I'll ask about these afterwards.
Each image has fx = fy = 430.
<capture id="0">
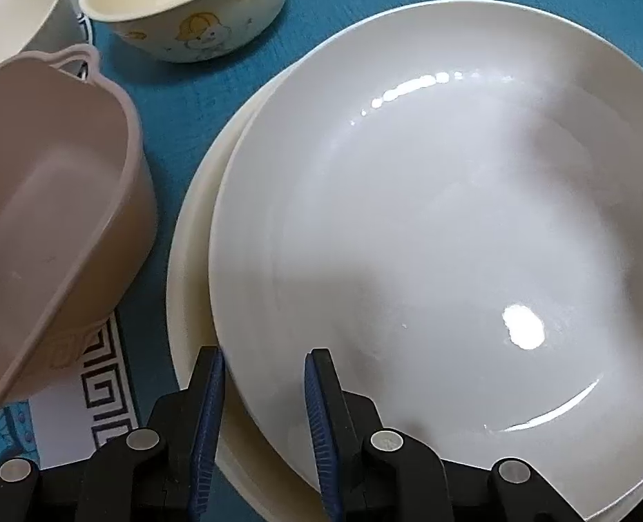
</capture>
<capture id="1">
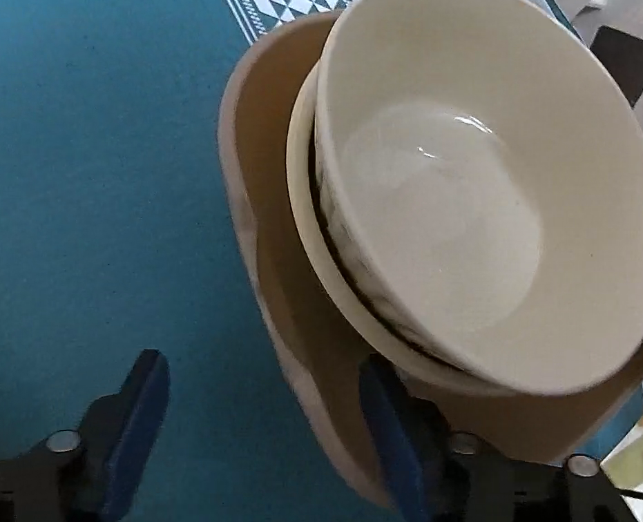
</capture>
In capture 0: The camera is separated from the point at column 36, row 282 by 20.1 cm.
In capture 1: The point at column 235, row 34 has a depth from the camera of 21.1 cm.
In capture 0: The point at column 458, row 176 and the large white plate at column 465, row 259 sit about 3.4 cm from each other.
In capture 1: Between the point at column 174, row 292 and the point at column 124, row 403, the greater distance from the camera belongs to the point at column 174, row 292.
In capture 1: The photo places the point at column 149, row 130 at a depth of 18.6 cm.
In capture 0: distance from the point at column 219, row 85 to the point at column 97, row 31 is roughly 15.2 cm
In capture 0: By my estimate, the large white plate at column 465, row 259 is 16.4 cm from the camera.
